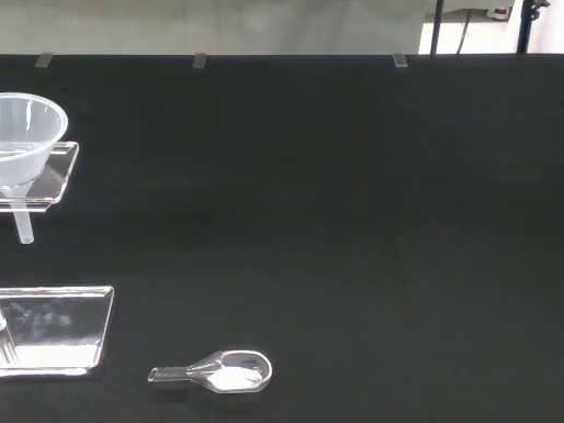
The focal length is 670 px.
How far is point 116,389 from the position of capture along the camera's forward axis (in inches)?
22.89

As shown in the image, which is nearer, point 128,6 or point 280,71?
point 280,71

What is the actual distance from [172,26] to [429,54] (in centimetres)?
60.3

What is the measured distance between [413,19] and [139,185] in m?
0.876

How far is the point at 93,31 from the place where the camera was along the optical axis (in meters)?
1.426

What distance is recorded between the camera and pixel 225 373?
589 millimetres

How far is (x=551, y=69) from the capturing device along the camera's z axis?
1.037 meters

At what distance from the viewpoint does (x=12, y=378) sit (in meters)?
0.589

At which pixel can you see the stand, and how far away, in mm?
[22,324], 632 mm

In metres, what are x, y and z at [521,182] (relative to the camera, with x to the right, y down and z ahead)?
(0.291, -0.035, 0.817)

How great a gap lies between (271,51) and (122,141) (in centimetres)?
64.0

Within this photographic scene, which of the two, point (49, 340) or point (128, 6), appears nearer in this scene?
point (49, 340)

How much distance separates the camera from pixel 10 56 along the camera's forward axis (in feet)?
3.396

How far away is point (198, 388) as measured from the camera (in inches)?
22.99

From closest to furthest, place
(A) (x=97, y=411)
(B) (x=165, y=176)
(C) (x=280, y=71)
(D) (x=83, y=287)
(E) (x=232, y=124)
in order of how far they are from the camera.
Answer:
(A) (x=97, y=411)
(D) (x=83, y=287)
(B) (x=165, y=176)
(E) (x=232, y=124)
(C) (x=280, y=71)

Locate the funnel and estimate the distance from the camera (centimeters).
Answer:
(1,137), 53.2 centimeters

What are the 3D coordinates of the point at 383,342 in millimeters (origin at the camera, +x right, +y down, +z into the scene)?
(95, 122, 627)

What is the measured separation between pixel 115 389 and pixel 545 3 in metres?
1.120

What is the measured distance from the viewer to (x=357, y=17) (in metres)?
1.430
